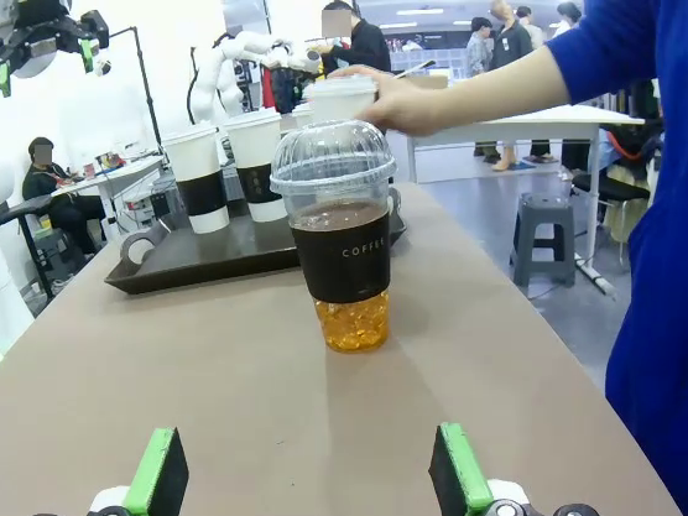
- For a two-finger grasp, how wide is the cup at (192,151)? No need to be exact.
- 69 millimetres
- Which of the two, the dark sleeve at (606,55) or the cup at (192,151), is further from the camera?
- the cup
